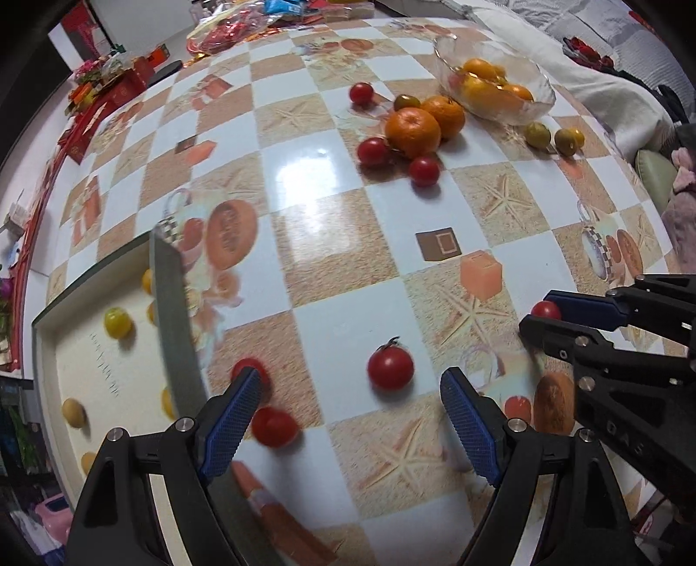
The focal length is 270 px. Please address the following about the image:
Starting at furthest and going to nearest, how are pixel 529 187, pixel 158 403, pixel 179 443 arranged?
pixel 529 187, pixel 158 403, pixel 179 443

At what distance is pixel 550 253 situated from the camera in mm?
149

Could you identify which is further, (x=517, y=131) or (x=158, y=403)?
(x=517, y=131)

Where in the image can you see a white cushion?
(609, 87)

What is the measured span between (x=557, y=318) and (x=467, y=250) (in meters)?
0.070

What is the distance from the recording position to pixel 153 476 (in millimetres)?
116

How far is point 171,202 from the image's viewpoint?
0.174 meters

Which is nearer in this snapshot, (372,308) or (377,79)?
(372,308)

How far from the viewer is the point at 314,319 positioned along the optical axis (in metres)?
0.145

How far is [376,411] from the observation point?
13.1cm

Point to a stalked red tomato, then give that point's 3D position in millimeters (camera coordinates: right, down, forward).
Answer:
(390, 368), at (18, 33, 120)

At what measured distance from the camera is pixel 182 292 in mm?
148

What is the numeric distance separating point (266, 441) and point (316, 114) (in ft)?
0.778

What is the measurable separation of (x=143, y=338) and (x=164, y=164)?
166 millimetres

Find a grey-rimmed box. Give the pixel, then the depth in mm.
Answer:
(173, 314), 130 mm

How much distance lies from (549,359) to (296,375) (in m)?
0.154

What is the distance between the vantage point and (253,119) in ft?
0.627

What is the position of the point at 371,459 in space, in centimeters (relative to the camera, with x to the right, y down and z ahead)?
(1.1, 8.6, 12.5)

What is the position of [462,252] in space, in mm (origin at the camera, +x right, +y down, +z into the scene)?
(68, -27, 151)

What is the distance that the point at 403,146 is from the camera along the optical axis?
152mm
